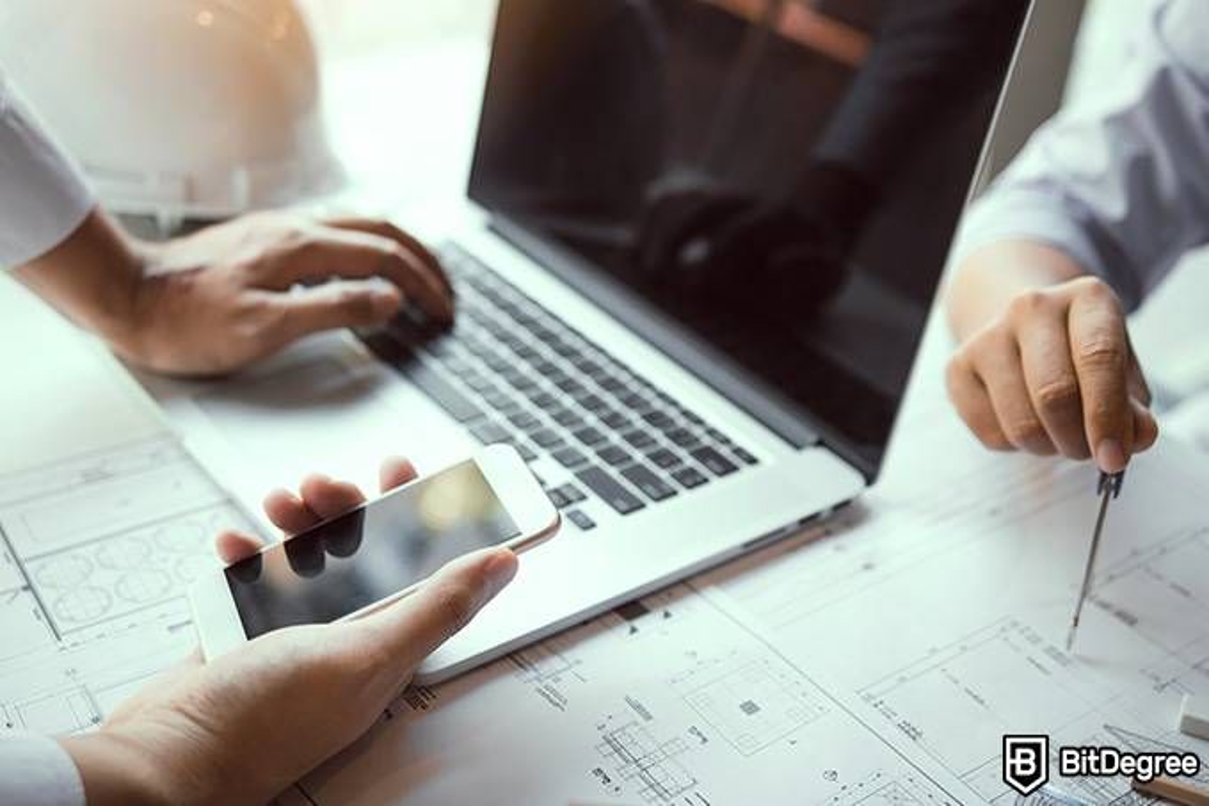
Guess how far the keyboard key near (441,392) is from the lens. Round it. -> approx. 86 cm
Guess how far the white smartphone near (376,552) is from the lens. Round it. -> approx. 73 cm
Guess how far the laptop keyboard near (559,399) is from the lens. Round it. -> approx. 85 cm
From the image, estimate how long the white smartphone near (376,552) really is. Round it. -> approx. 14 cm
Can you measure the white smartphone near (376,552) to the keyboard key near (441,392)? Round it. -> approx. 14 cm
